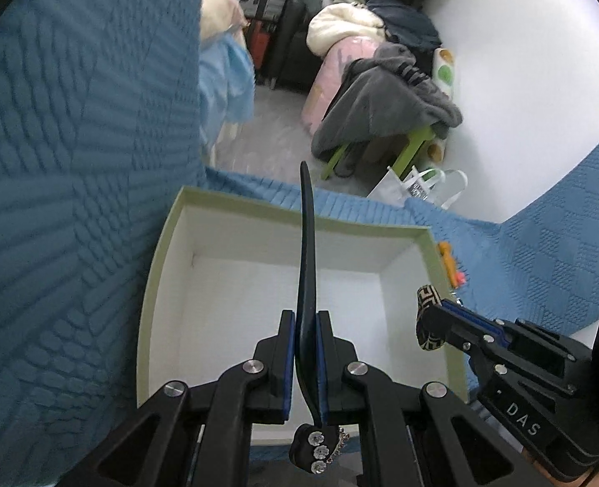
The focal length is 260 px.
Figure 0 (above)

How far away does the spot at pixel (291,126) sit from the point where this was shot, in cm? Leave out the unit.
120.9
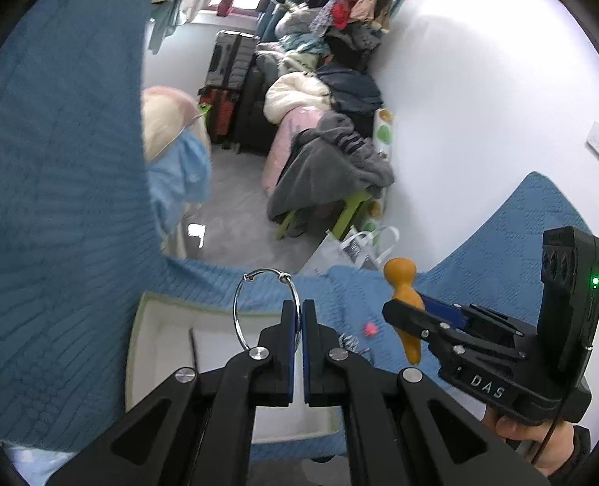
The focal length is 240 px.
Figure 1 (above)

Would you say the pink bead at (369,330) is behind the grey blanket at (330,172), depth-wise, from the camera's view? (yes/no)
no
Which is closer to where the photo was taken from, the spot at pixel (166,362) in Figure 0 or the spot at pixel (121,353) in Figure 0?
spot at pixel (121,353) in Figure 0
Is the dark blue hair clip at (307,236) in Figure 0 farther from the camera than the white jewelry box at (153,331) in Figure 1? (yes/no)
no
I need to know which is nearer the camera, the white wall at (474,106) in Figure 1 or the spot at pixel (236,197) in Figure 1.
white wall at (474,106) in Figure 1
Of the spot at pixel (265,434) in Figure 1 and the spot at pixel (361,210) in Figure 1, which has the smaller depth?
spot at pixel (265,434) in Figure 1
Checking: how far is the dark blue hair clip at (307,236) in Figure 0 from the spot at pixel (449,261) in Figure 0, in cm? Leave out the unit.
32.2
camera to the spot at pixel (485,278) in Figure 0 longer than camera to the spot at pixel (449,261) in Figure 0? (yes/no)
yes
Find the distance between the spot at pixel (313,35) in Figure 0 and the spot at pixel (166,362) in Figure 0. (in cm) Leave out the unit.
135.0
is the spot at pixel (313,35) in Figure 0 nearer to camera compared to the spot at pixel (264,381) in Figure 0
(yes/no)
no
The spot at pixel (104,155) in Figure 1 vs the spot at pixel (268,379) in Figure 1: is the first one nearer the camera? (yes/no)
no
